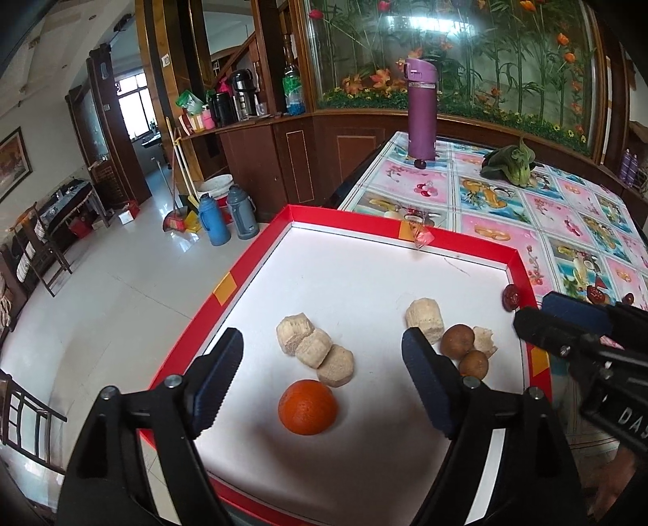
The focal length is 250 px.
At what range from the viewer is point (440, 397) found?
2.60 inches

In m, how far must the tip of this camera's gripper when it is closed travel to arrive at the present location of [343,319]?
0.065

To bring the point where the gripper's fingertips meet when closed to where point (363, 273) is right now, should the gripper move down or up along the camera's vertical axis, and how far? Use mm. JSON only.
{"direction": "up", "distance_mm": 28}

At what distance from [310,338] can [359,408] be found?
0.057 metres

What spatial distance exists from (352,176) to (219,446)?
416 millimetres

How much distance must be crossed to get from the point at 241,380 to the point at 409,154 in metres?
0.525

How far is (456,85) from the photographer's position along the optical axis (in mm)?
906

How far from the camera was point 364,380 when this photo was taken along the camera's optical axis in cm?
15.3

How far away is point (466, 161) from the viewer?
45.3 cm

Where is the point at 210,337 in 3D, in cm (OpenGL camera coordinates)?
(-8.9, -5.7, -18.1)

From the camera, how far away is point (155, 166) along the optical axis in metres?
3.330

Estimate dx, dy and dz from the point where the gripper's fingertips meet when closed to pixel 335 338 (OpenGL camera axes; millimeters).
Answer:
(10, -18, -50)

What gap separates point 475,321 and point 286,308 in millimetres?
162

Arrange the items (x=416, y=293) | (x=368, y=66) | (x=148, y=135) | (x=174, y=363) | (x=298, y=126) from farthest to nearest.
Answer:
(x=148, y=135), (x=298, y=126), (x=368, y=66), (x=416, y=293), (x=174, y=363)

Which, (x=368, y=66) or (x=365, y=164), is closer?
(x=365, y=164)

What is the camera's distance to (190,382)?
0.223 feet

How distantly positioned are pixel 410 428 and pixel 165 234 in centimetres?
231.1

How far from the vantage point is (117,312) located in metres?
1.244

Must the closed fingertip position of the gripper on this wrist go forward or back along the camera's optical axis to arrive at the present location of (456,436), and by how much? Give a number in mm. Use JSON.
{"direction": "back", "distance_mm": 81}

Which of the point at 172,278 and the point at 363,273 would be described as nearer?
the point at 363,273

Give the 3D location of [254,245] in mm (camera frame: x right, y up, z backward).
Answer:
(-62, 20, -225)

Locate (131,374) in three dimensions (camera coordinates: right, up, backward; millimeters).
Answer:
(-979, -558, -918)

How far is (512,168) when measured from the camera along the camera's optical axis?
0.347 metres

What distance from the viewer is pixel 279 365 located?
16.7cm

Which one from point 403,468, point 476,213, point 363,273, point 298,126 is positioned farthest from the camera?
point 298,126

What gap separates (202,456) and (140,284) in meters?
1.783

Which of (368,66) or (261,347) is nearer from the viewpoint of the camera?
(261,347)
